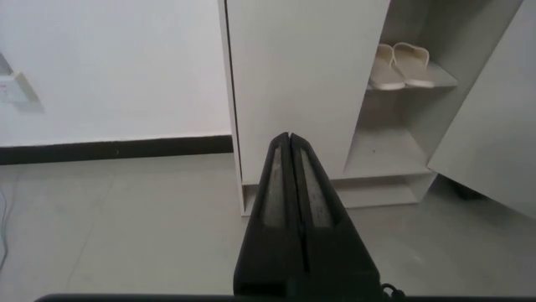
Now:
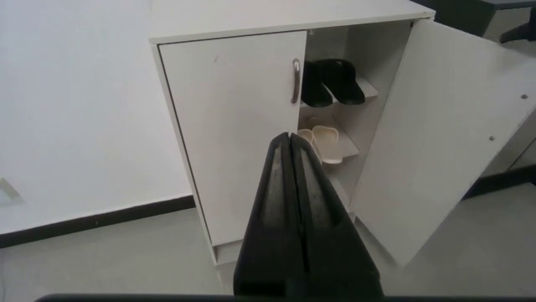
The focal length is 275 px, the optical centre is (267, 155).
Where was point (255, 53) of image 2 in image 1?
out of view
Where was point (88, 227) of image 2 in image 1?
[108, 157]
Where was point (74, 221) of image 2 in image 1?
[94, 145]
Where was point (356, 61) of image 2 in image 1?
out of view
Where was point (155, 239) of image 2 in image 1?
[178, 179]
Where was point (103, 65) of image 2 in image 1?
out of view
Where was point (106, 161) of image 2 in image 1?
[133, 69]
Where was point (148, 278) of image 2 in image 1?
[163, 218]
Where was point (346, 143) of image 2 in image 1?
[437, 70]
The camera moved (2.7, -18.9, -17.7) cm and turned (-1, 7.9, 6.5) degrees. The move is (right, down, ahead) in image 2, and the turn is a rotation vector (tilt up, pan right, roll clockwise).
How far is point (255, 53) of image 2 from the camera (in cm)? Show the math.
In image 1: out of view, so can't triangulate
Estimated depth ≈ 40.5 cm
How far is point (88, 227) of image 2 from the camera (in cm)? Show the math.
In image 1: (108, 157)
Lens distortion: small
Without the rotation = (108, 157) rotated by (1, -7.9, -6.5) degrees = (54, 174)
Shift in y = 174 - 227 = -53 px
Pixels from centre = 174 - 155 = 19 px
Depth = (focal length · move down - pixels from centre · move ahead) / shift = (275 · (-18.9) - 19 · (-17.7)) / (-53) = (-5197.5 - (-336.3)) / (-53) = -4861.2 / (-53) = 91.7 cm
